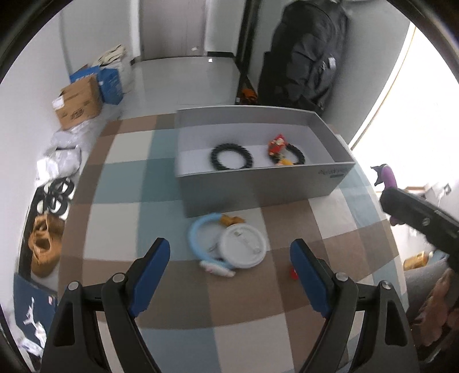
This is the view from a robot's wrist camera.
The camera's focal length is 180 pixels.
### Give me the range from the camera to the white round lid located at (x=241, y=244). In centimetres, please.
From the lens, the white round lid located at (x=241, y=244) is about 14.8 cm away.

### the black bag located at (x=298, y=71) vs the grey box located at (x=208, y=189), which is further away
Ranking the black bag located at (x=298, y=71) and the grey box located at (x=208, y=189) by depth, the farther comes out as the black bag.

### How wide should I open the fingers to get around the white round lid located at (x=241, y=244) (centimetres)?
The white round lid located at (x=241, y=244) has a width of 4.1 cm.

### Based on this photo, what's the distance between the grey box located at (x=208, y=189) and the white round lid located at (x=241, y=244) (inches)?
The estimated distance from the white round lid located at (x=241, y=244) to the grey box located at (x=208, y=189) is 2.1 in.

